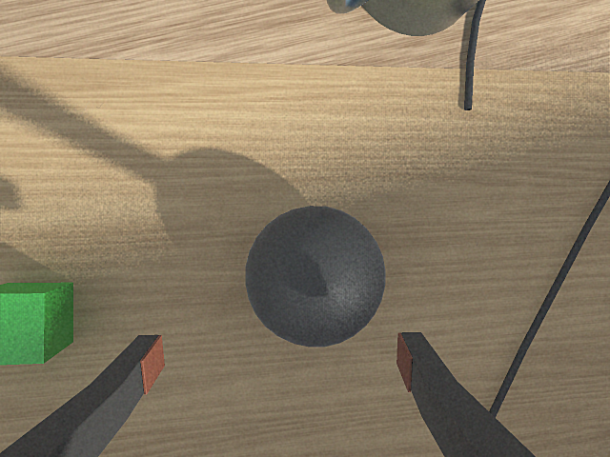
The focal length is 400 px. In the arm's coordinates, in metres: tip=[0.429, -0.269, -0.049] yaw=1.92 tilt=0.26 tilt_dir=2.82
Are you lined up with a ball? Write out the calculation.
Ball: at (315, 276)
Spot straight below the gripper: (272, 322)
Gap right in the image: about 0.016 m
Gap up in the image: about 0.021 m
Image right, in the arm's axes = (cos(yaw), sin(yaw)) = (cos(1.92), sin(1.92)) = (-0.342, 0.940)
Image up, in the arm's axes = (-sin(yaw), cos(yaw)) = (-0.940, -0.342)
Move = gap right * image right + gap up * image up = 0.016 * (-0.342, 0.940) + 0.021 * (-0.940, -0.342) = (-0.025, 0.008) m
New position = tip + move = (0.429, -0.269) + (-0.025, 0.008) = (0.404, -0.261) m
Distance to move = sqrt((-0.025)^2 + 0.008^2) = 0.026 m
Lined up (within 0.02 m)? 0.026 >= 0.02, so no
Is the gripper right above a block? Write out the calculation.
Block: at (34, 321)
Spot straight below the gripper: (272, 322)
Gap right in the image: about -0.103 m
Gap up in the image: about 0.001 m
Image right, in the arm's axes = (cos(yaw), sin(yaw)) = (cos(1.92), sin(1.92)) = (-0.342, 0.940)
Image up, in the arm's axes = (-sin(yaw), cos(yaw)) = (-0.940, -0.342)
Move = gap right * image right + gap up * image up = -0.103 * (-0.342, 0.940) + 0.001 * (-0.940, -0.342) = (0.034, -0.097) m
New position = tip + move = (0.429, -0.269) + (0.034, -0.097) = (0.463, -0.366) m
Distance to move = sqrt(0.034^2 + (-0.097)^2) = 0.103 m
Lined up (within 0.02 m)? 0.103 >= 0.02, so no
